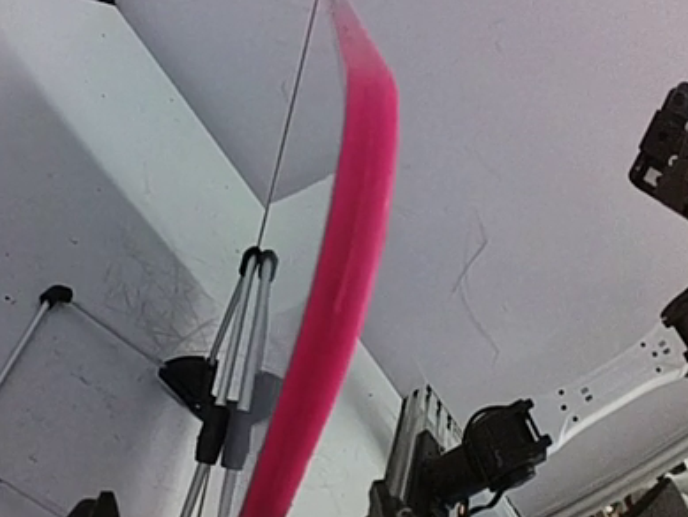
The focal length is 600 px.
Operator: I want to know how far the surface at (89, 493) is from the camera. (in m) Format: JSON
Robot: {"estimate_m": 0.305}
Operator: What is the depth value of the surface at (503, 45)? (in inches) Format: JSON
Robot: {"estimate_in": 29.3}
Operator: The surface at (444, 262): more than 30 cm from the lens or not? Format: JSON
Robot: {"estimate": true}
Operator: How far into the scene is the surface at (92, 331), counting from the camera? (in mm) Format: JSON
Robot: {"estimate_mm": 389}
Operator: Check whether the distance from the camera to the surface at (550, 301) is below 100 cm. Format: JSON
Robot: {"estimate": true}
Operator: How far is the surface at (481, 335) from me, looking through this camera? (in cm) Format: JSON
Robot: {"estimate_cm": 82.8}
